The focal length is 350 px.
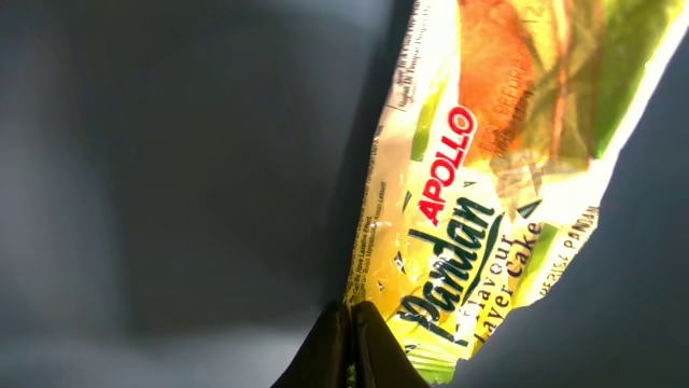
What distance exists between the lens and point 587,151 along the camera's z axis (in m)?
0.112

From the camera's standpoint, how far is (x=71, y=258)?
0.102 metres

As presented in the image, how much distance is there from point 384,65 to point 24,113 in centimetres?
10.3

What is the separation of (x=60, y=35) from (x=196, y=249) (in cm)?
7.0

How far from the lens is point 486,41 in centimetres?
10.3

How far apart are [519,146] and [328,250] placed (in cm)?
6.7

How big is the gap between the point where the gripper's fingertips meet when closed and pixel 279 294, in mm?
25

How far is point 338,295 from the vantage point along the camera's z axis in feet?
0.363

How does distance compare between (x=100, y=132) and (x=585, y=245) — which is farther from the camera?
(x=585, y=245)

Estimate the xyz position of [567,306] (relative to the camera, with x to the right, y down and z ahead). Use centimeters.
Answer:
(7.7, 3.9, 12.1)

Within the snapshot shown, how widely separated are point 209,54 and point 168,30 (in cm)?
1.3

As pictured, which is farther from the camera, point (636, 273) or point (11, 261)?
point (636, 273)

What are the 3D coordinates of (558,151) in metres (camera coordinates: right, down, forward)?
(0.067, -0.014, 0.110)

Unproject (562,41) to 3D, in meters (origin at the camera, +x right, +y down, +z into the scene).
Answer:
(0.067, -0.048, 0.108)

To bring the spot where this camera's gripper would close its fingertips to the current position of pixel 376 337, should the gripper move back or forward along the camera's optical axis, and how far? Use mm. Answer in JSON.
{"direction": "back", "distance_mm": 25}

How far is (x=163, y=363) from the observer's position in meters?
0.108

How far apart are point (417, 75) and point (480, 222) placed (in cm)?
4.9

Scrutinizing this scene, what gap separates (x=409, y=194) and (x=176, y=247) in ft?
0.235

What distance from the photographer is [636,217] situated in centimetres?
11.9

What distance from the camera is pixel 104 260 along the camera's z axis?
10.3 cm

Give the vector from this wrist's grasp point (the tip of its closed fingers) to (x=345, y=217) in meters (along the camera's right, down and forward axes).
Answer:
(0.000, -0.027, 0.013)

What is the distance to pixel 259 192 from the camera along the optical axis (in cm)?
10.5

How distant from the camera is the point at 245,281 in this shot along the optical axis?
0.353 feet

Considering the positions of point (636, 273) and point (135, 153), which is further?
point (636, 273)

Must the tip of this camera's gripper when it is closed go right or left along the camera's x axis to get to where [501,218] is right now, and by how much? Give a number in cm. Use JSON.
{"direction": "right", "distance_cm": 4.9}
